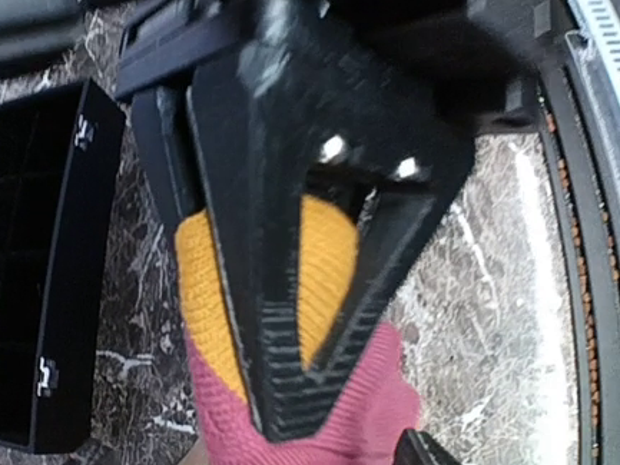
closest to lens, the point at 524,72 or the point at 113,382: The point at 524,72.
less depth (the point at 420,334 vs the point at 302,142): The point at 302,142.
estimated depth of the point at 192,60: 8.4 cm.
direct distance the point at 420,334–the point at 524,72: 30.2 cm.
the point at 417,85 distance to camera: 9.6 cm.
